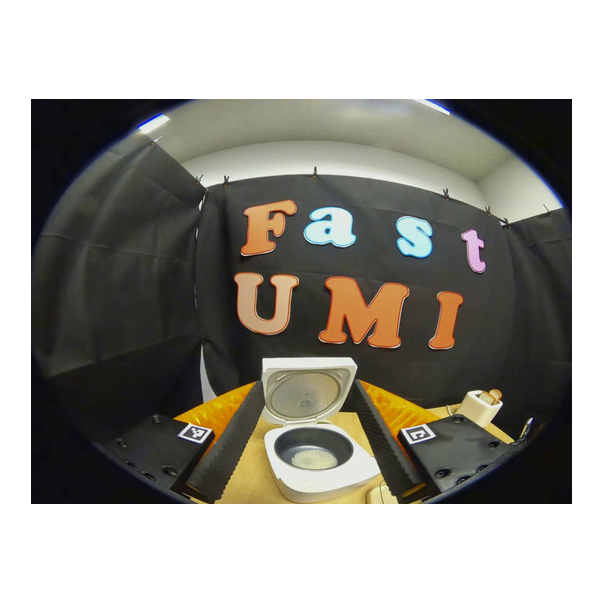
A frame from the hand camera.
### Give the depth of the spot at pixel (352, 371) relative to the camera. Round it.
41 centimetres.

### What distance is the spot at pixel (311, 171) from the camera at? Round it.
82 centimetres.

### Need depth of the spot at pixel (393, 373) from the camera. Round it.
72 centimetres.

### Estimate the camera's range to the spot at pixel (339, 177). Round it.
78 centimetres.

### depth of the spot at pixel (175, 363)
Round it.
68 centimetres.

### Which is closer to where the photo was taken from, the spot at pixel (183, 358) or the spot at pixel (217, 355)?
The spot at pixel (183, 358).

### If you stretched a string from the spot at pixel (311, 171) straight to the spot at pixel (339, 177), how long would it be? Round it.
17 centimetres.

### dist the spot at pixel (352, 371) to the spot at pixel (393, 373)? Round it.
47 centimetres.

